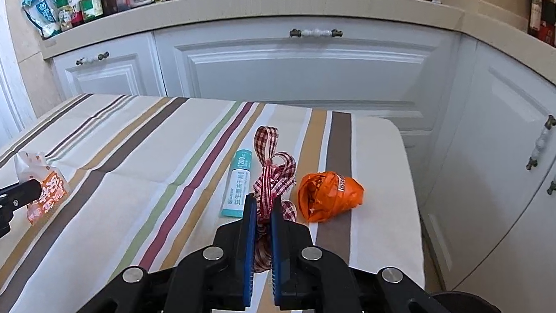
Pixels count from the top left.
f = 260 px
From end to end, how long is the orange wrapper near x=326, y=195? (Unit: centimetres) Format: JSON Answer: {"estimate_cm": 5.9}
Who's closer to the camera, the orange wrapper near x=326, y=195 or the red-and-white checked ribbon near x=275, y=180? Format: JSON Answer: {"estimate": "red-and-white checked ribbon"}
